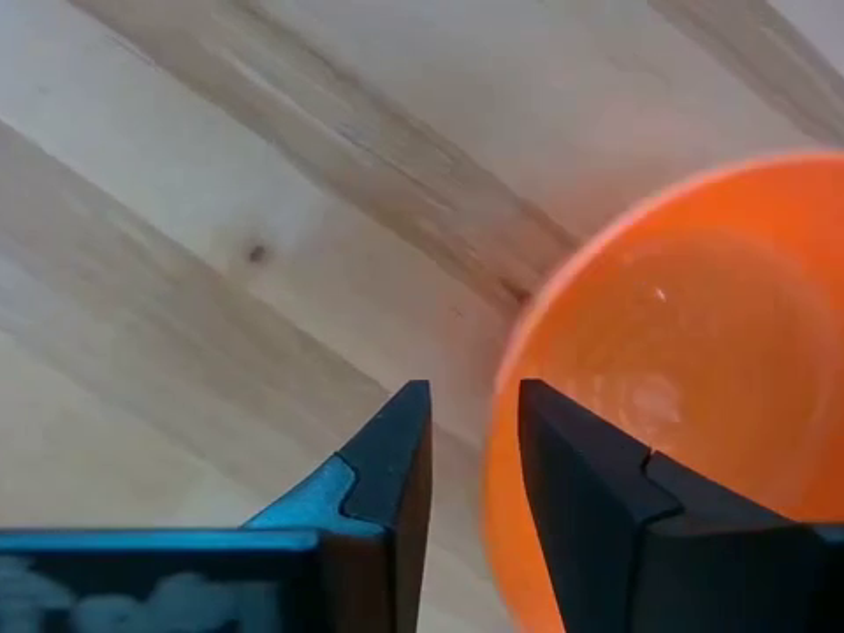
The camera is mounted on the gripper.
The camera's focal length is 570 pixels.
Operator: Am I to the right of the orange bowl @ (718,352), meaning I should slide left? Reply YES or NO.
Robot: NO
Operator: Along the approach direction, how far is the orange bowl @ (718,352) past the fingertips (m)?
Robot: 0.037 m
